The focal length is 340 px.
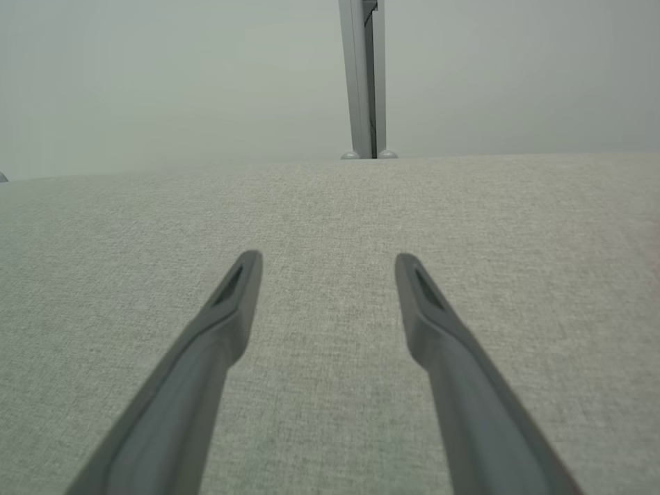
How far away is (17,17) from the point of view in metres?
0.602

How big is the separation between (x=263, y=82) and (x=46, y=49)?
0.437 m

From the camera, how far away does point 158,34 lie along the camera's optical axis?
1.905 feet

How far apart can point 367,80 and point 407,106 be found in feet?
0.268

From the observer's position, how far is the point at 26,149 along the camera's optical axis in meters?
0.810

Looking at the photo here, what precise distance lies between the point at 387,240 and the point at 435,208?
0.181 feet

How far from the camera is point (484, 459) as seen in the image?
0.184 feet

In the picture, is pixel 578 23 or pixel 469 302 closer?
pixel 469 302

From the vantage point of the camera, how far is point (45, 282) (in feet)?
0.798

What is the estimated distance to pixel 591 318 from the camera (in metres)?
0.166

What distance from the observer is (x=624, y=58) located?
0.469 metres

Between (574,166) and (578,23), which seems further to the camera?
(578,23)

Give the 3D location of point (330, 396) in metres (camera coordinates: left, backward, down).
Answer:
(0.000, -0.151, 0.066)

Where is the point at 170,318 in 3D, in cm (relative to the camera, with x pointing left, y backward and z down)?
(9.2, -19.8, 4.1)

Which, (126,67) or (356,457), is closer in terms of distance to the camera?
(356,457)

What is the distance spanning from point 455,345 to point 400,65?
0.575m

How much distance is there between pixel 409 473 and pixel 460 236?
14.7 centimetres

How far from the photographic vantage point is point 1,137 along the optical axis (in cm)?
80.3

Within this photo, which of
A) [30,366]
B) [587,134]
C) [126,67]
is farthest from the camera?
[126,67]

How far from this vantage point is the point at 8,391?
174 millimetres

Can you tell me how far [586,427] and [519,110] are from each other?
0.551m

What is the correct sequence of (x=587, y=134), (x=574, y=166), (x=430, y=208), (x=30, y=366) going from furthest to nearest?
(x=587, y=134)
(x=574, y=166)
(x=430, y=208)
(x=30, y=366)

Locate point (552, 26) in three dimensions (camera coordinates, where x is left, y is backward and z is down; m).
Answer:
(-0.317, -0.468, -0.315)
